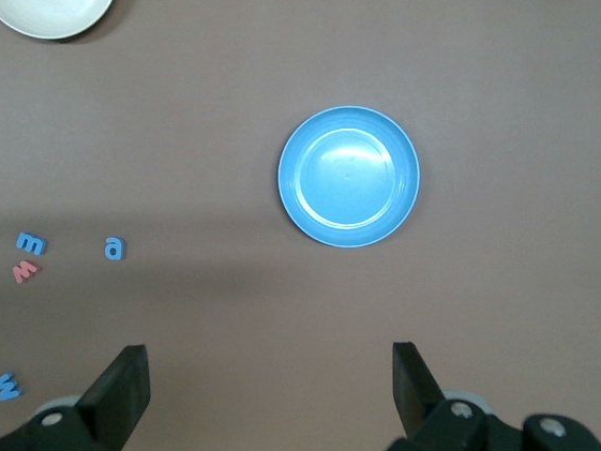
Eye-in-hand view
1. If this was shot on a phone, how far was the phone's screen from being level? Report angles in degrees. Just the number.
8
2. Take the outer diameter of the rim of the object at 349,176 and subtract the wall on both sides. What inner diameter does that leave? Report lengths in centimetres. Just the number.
18.5
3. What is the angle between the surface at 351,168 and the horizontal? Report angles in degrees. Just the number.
0
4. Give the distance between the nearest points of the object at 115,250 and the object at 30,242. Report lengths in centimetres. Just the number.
8.9
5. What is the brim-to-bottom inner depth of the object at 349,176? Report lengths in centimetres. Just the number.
1.7
